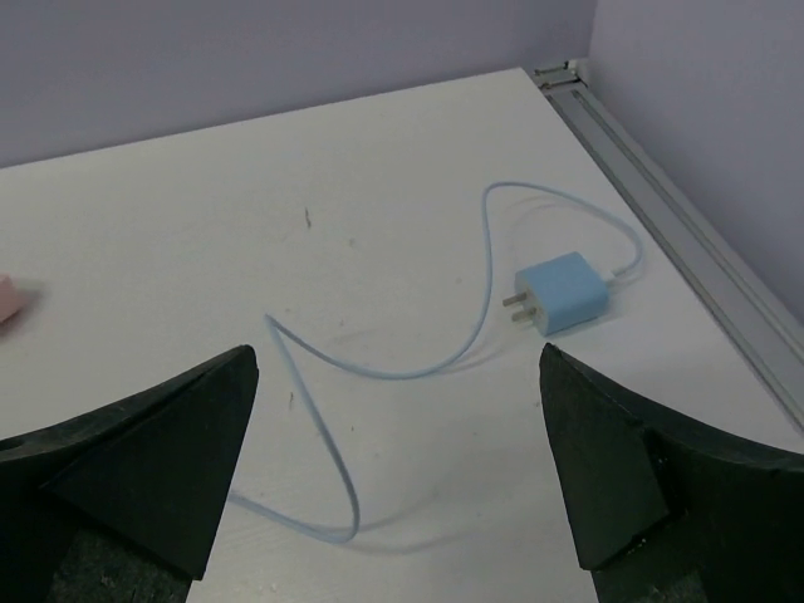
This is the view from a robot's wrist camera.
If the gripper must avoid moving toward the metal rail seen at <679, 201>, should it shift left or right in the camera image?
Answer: Left
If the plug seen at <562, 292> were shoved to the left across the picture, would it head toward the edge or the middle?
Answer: The middle
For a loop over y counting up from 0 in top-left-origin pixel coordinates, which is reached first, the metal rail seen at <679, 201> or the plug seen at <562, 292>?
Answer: The metal rail
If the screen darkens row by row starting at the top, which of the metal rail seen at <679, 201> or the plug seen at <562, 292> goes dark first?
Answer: The metal rail
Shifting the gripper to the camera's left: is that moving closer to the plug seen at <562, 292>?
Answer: No
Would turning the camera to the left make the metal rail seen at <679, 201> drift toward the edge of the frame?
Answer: Yes
